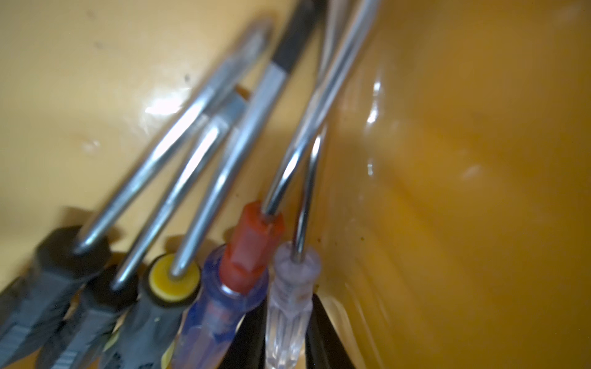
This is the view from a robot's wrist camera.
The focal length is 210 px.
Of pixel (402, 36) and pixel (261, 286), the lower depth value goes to pixel (402, 36).
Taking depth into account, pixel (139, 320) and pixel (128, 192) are 2.0 in apart.
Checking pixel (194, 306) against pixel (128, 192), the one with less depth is pixel (128, 192).
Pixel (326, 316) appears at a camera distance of 3.1 in.
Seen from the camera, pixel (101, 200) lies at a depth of 2.8 in.
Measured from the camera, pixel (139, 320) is 3.2 in away.
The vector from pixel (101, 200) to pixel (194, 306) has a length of 2.1 in.
